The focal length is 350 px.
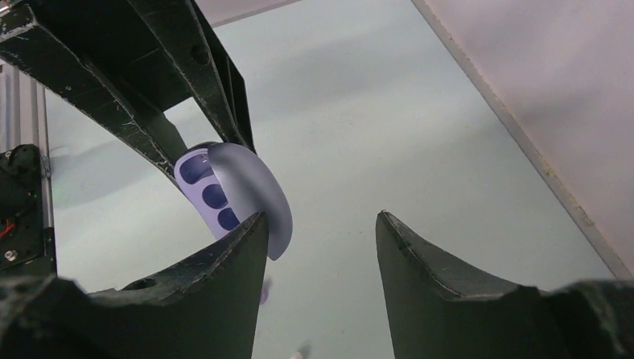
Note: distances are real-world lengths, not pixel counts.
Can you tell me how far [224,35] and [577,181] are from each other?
25.24 inches

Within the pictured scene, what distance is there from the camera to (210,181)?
0.166 m

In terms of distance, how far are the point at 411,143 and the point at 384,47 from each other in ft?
0.673

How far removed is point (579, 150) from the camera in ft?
1.521

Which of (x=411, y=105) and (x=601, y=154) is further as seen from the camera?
(x=411, y=105)

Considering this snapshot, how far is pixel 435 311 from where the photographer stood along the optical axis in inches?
2.79

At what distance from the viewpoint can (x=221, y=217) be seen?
171 mm

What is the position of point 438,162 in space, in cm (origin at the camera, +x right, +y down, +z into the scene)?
(18.7, -2.7, 52.7)

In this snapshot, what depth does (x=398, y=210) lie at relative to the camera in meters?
0.499

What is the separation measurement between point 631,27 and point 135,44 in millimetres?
466

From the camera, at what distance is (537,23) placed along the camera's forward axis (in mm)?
456

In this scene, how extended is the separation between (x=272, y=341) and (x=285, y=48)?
0.489 meters

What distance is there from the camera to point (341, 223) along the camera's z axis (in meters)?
0.496

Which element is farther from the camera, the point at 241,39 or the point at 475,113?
the point at 241,39

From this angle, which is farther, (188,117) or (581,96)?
(188,117)

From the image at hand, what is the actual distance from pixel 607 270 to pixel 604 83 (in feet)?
0.802

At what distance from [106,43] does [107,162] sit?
0.483 meters

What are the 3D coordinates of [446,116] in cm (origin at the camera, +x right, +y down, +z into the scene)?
(21.1, -10.3, 56.0)

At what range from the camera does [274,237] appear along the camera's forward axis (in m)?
0.157

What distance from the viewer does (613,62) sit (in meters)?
0.381

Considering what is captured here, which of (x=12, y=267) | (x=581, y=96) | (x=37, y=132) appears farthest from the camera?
(x=37, y=132)

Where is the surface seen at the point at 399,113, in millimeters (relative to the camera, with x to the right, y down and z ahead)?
(136, -109, 566)

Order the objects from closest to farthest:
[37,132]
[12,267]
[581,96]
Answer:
[581,96] → [12,267] → [37,132]
